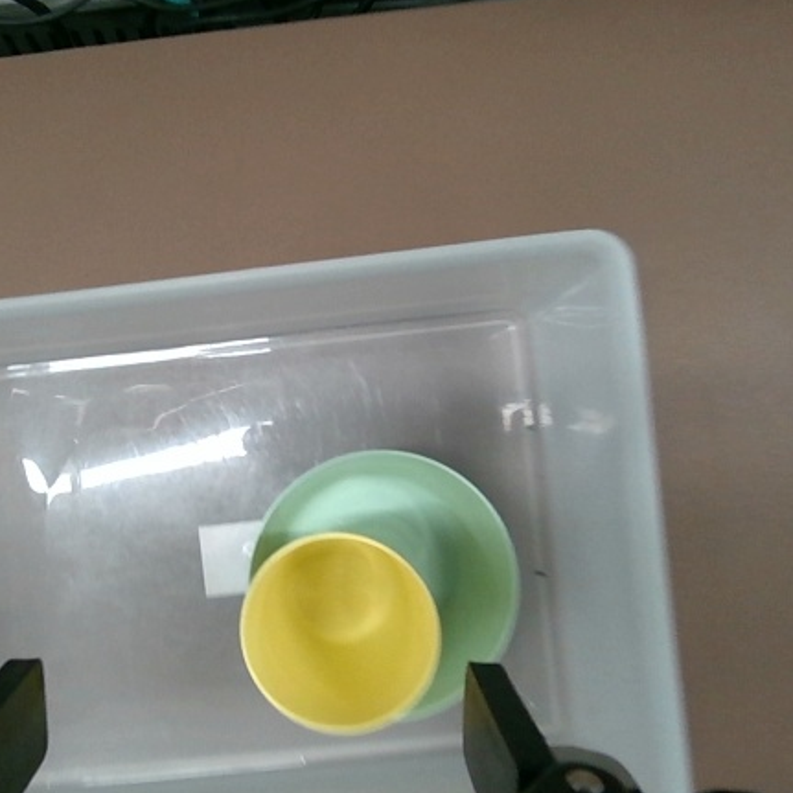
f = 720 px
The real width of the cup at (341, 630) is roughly 0.078 m.
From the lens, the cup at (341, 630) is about 0.329 m away.
